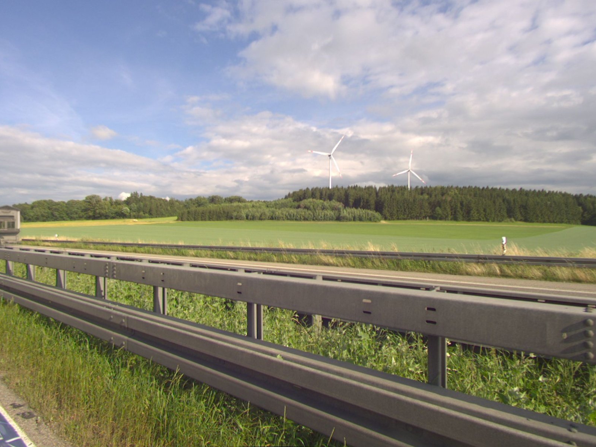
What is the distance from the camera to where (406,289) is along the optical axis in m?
10.5

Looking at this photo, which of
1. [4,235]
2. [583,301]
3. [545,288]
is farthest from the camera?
[4,235]

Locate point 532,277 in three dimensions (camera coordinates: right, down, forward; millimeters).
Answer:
(7848, 1756, 12936)

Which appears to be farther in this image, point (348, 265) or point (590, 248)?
point (348, 265)

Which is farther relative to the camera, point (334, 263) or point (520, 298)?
point (334, 263)

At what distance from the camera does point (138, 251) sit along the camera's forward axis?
2913cm

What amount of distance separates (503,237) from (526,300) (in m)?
5.41

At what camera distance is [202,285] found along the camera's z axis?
37.8 feet

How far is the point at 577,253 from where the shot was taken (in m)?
12.7

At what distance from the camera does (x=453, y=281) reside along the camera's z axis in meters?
12.1

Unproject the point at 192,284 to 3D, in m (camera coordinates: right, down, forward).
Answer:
(-3.40, 1.90, 11.72)

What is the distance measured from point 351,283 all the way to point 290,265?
269 inches

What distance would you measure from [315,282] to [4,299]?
8163 mm

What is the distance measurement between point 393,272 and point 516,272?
417 cm

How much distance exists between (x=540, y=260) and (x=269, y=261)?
12086 mm

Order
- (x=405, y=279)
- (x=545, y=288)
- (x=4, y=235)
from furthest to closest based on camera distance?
(x=4, y=235), (x=405, y=279), (x=545, y=288)

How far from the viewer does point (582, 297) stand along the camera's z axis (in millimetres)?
9301

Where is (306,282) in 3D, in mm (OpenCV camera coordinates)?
(266, 1858, 12109)

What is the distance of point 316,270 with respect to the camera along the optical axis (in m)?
15.5

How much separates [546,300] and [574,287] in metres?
3.02

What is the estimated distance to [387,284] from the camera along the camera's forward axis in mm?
11402

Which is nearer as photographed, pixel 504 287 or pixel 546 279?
pixel 504 287

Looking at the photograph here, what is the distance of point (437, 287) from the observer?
10.8 metres
